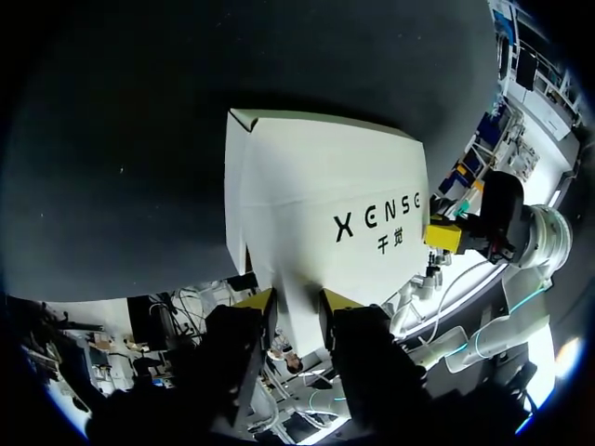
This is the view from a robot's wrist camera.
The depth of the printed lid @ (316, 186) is 10.0cm.
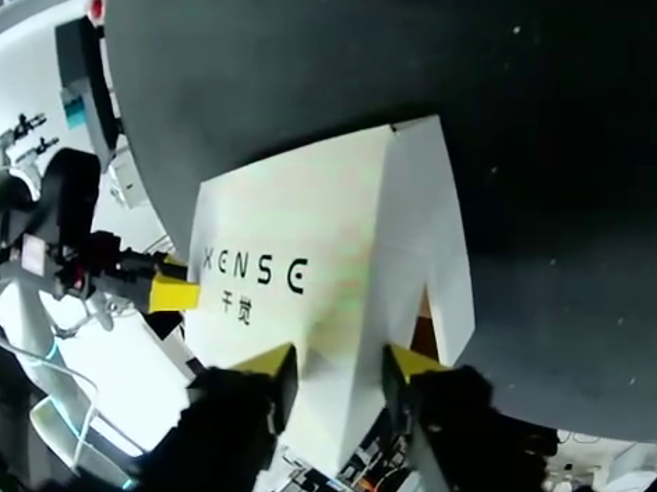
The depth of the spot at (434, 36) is 10.0cm.
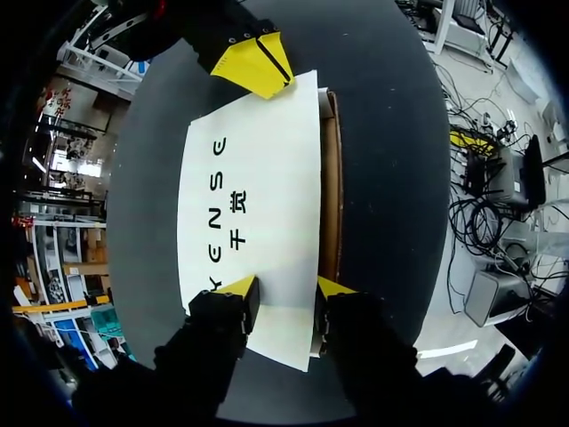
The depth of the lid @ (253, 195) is 10.7cm.
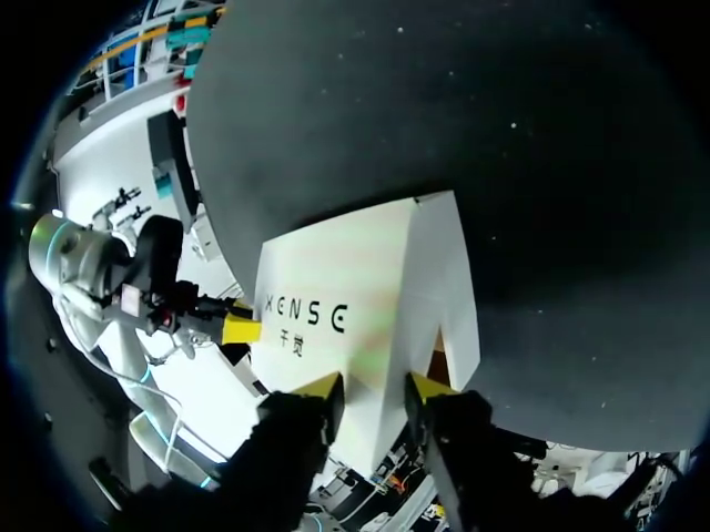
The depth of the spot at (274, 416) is 6.6cm.
